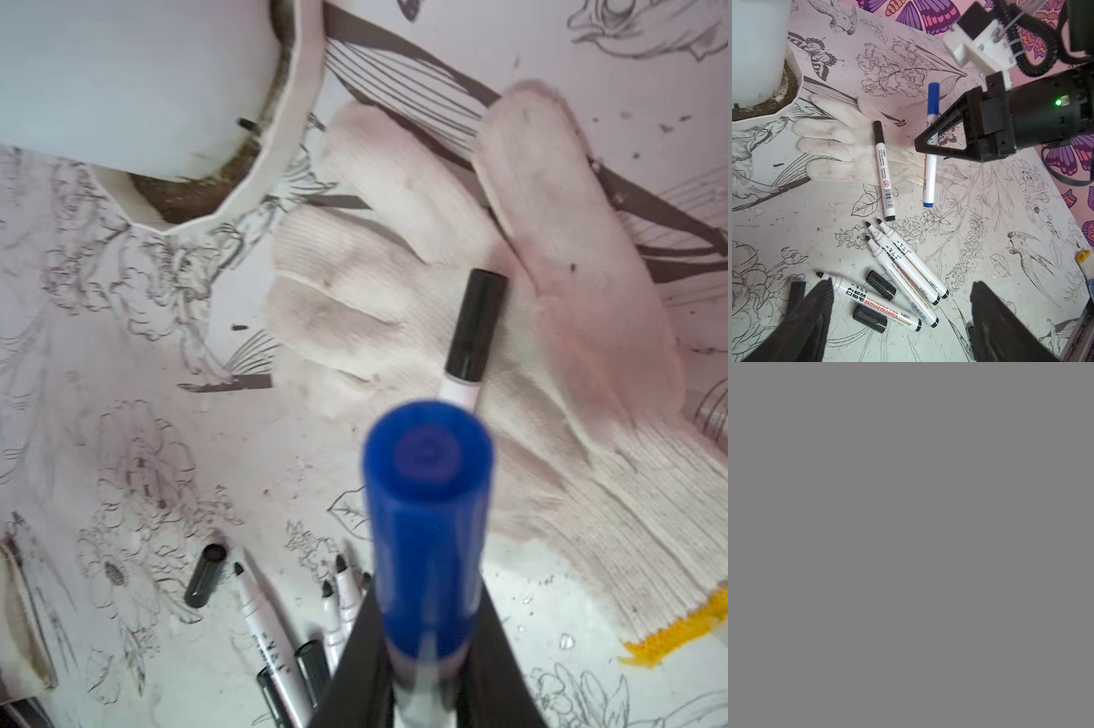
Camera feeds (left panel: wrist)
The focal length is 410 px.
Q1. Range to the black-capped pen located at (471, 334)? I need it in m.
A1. 0.132 m

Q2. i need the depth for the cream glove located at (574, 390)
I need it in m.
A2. 0.125 m

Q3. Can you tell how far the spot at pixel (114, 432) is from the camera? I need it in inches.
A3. 11.9 in

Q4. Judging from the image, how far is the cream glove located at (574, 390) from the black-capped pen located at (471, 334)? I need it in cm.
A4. 3.8 cm

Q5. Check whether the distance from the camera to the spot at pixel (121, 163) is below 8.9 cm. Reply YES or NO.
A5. NO

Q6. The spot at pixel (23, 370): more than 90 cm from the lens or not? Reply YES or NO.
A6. NO

